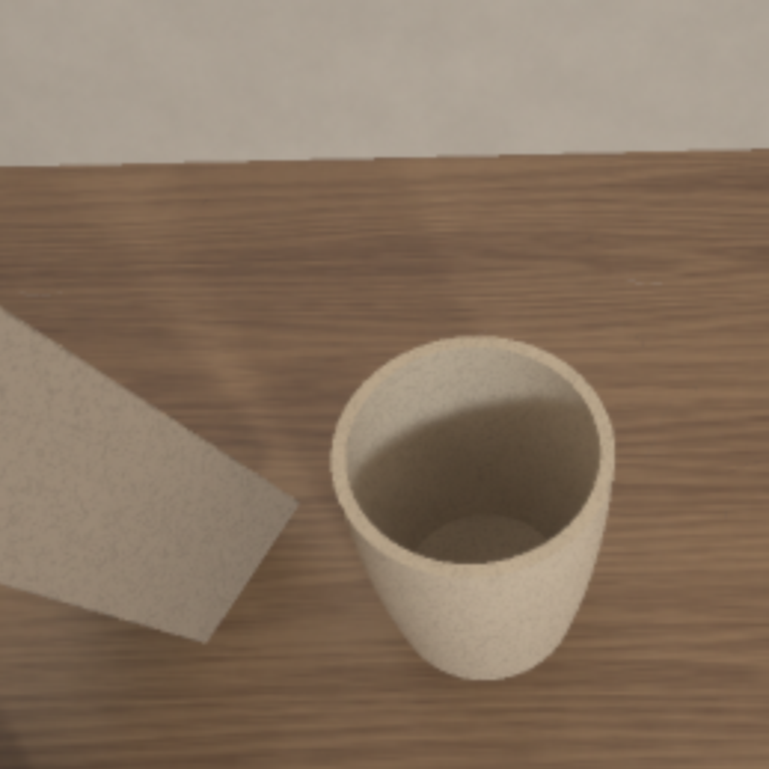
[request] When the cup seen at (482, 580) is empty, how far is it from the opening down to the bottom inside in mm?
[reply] 68
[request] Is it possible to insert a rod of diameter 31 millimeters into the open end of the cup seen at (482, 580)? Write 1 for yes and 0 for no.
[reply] 1
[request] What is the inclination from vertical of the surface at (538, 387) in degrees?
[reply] 1
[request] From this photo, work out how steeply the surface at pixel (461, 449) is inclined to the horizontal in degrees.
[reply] 84
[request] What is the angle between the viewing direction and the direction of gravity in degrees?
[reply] 36
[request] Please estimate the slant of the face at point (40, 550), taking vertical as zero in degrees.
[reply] 0
